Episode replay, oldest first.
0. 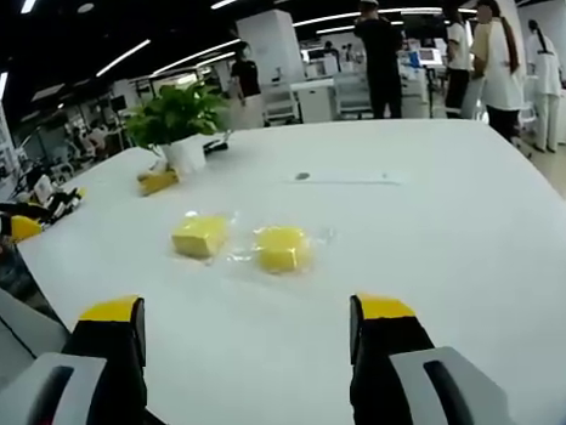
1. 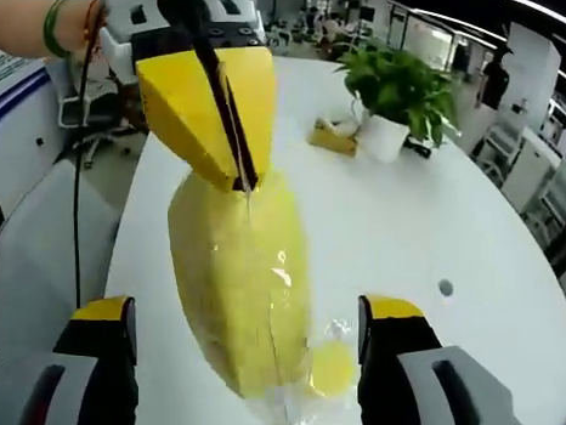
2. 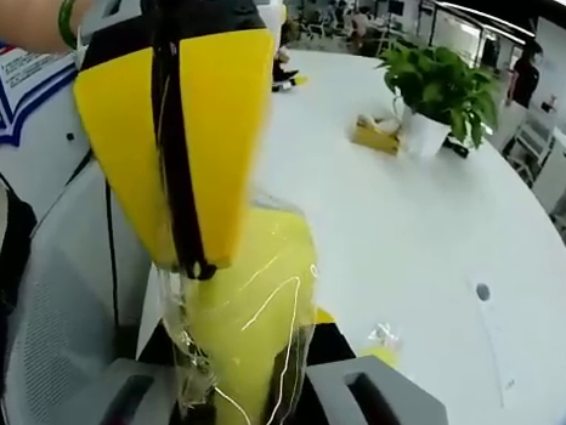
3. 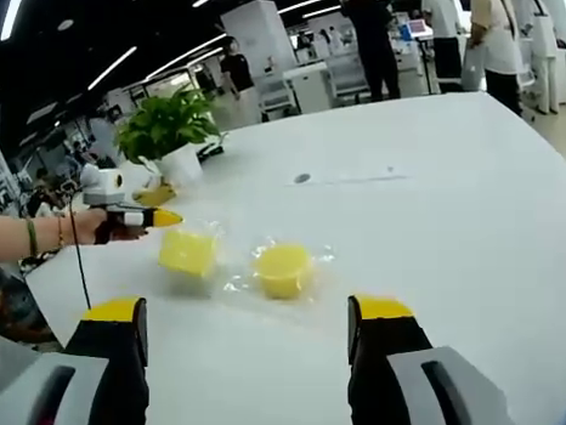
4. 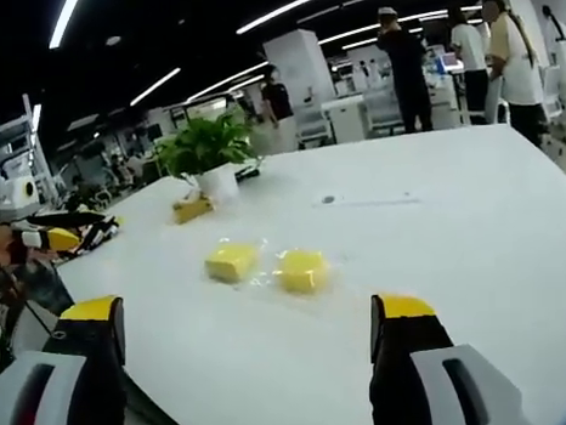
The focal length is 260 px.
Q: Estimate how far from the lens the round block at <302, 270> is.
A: approx. 15.6 inches
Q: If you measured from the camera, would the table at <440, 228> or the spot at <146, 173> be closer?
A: the table at <440, 228>
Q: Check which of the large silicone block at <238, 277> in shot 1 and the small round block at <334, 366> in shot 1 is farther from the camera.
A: the small round block
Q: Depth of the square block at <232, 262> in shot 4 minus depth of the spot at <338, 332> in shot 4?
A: approx. 6.1 inches
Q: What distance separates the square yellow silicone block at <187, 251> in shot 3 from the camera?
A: approx. 15.7 inches
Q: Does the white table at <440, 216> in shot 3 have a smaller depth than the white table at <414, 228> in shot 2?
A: yes
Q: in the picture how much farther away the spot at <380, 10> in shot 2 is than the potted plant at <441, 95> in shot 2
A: approx. 136.9 inches
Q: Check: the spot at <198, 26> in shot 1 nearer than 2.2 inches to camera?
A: no
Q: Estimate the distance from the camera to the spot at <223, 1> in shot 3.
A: approx. 153.0 inches
